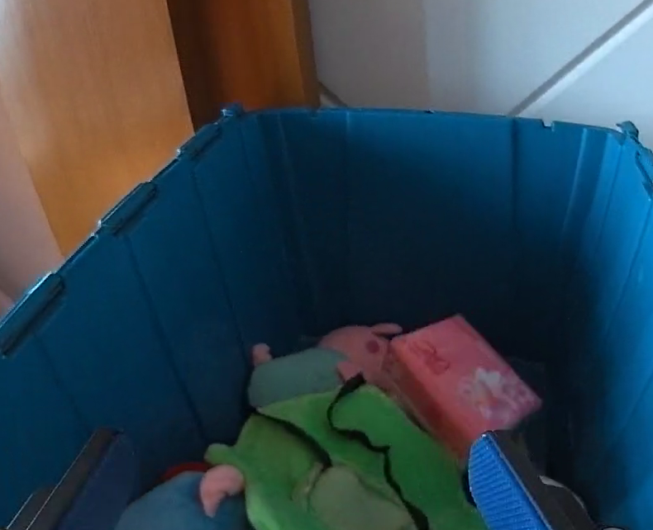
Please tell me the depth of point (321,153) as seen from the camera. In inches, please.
Looks like 20.8 in.
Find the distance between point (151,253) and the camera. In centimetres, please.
About 36.6 cm from the camera.
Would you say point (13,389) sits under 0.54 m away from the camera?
Yes
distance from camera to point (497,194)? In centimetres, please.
Approximately 49.7 cm.
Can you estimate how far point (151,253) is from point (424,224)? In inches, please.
I get 11.5 in.
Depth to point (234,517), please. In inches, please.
I'd say 9.0 in.
